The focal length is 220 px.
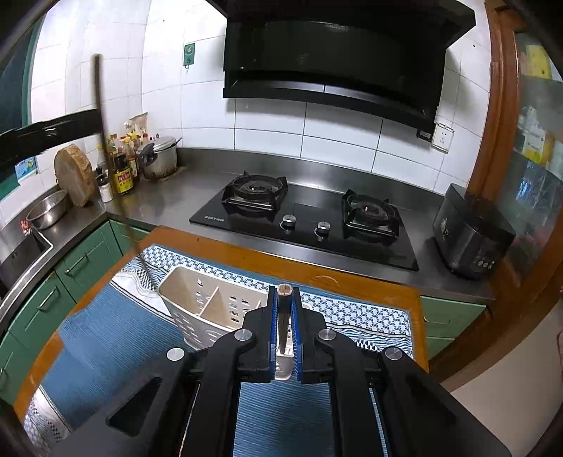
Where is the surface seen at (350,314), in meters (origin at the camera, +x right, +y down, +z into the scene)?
(0.139, 0.147, 0.394)

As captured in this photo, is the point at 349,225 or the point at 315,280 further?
the point at 349,225

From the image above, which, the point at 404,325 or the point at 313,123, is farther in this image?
the point at 313,123

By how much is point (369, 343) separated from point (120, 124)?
1415 mm

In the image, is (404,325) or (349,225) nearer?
(404,325)

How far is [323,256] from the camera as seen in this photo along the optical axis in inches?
23.01

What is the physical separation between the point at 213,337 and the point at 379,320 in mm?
319

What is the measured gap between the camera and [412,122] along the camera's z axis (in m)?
0.641

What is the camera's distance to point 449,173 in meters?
0.747

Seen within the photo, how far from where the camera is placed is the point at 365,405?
0.148 ft

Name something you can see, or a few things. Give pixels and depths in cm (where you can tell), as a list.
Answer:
- pot (160, 158): 87.6 cm
- gas hob (306, 224): 69.9 cm
- black appliance (471, 232)
- blue mat (116, 334): 30.0 cm
- caddy (207, 302)
- wooden table (281, 260): 53.4 cm

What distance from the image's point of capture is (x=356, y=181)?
895 mm

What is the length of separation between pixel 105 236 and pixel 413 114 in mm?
1372

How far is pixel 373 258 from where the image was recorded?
59.2cm

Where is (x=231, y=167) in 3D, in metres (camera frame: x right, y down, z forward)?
(-0.243, -0.353, 1.012)

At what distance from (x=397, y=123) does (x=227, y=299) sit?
0.904m

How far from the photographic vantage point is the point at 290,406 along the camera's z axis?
253mm

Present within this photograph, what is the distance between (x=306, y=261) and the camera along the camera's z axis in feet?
1.839
